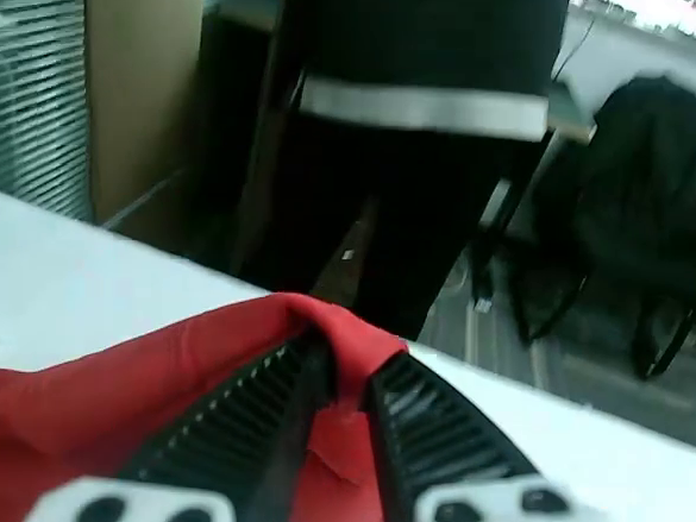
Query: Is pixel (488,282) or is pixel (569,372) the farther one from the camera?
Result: pixel (488,282)
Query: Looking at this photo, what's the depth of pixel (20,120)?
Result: 1.23 metres
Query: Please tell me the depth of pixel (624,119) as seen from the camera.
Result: 1.61 metres
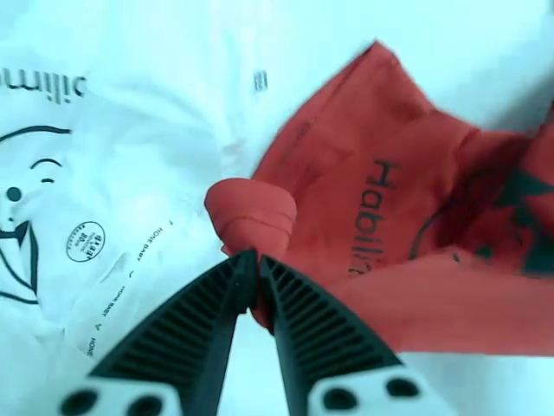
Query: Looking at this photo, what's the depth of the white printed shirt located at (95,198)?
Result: 0.26 metres
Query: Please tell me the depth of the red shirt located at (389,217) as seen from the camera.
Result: 0.26 metres
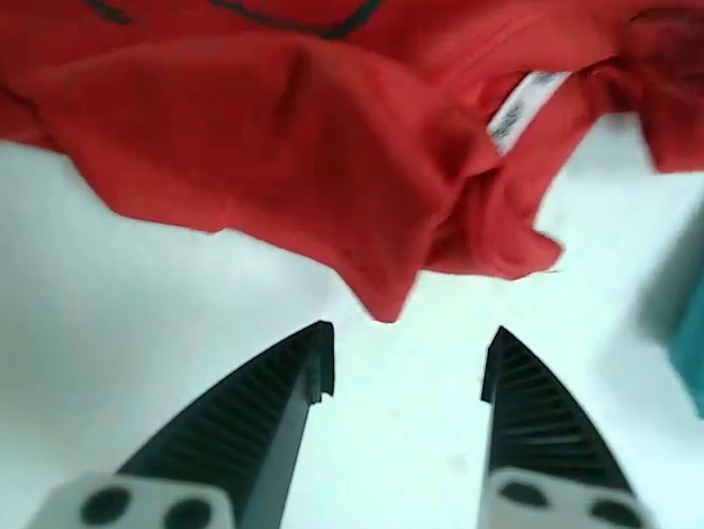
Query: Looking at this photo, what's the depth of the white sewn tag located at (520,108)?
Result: 0.15 metres
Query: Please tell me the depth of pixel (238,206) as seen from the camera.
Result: 0.17 metres
